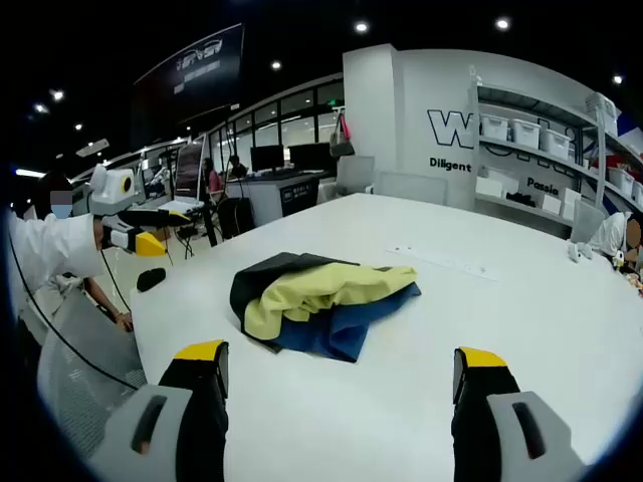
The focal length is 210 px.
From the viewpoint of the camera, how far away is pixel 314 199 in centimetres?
258.3

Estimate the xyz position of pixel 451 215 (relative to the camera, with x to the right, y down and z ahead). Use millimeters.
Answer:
(504, -149, 799)

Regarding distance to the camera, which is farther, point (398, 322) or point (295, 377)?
point (398, 322)

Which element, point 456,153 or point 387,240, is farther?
point 456,153

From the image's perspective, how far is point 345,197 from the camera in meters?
1.111

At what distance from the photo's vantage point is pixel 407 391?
197 millimetres

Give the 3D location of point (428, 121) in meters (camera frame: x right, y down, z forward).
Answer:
(1.172, -1.597, 2.072)

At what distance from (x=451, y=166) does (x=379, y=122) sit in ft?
3.376

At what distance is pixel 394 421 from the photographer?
163mm

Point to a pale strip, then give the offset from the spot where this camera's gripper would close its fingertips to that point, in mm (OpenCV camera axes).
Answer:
(442,263), offset (244, -24, 323)

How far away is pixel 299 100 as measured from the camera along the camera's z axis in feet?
11.228

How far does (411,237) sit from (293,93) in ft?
14.285

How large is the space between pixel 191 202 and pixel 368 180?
2023 mm

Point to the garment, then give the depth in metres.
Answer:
[322,299], 0.289 metres

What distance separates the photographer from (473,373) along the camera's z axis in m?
0.066

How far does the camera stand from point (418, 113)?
2.098 m

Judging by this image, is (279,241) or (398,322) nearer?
(398,322)

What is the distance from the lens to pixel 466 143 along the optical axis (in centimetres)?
191.5

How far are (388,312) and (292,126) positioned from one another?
442.8 cm
